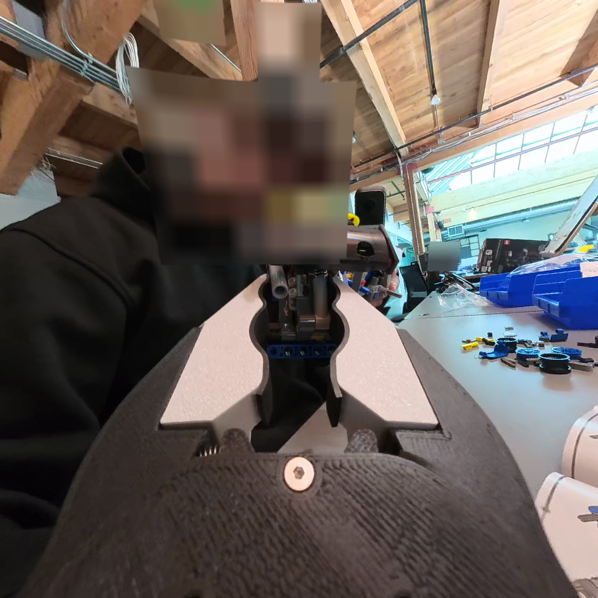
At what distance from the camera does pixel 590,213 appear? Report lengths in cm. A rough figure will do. ~99 cm
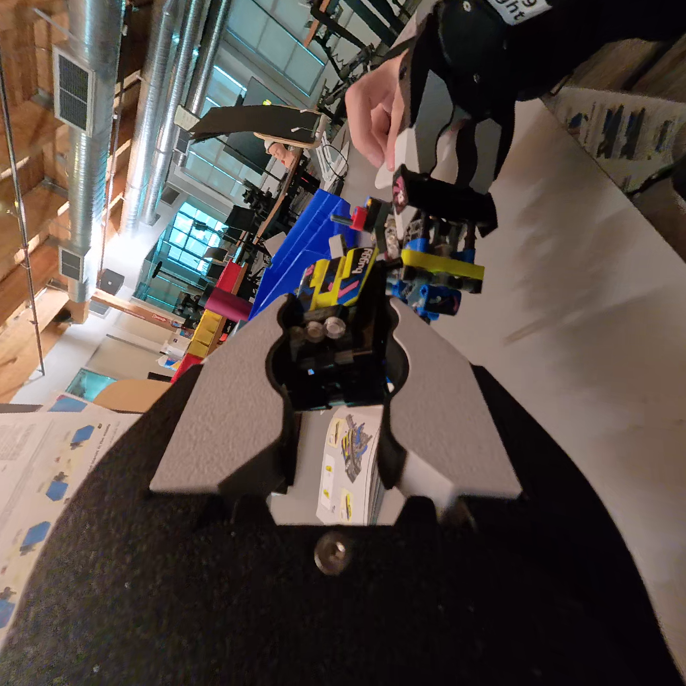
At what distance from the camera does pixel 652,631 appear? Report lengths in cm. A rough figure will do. ~5 cm
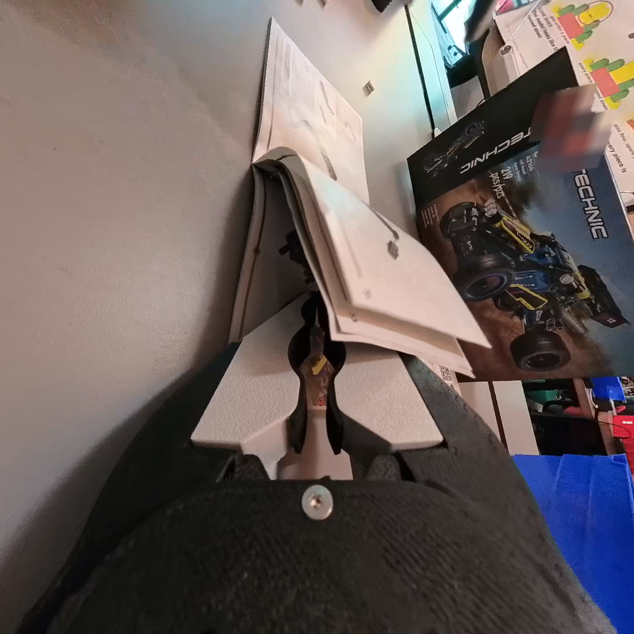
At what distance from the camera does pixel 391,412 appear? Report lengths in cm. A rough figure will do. ~7 cm
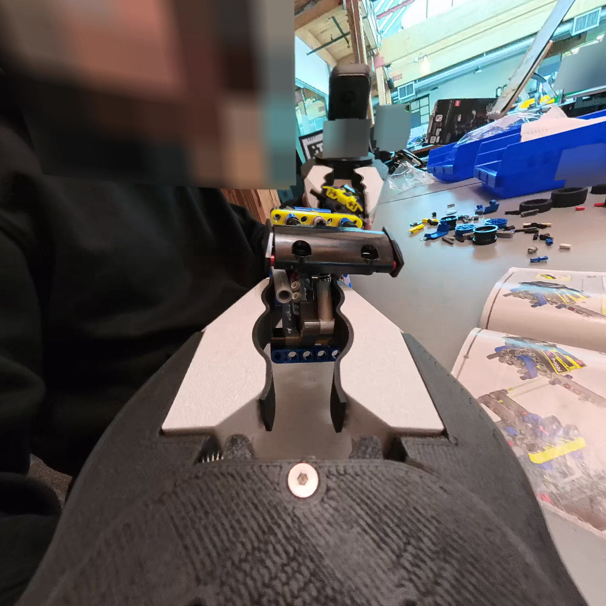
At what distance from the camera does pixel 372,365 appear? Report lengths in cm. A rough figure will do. ~8 cm
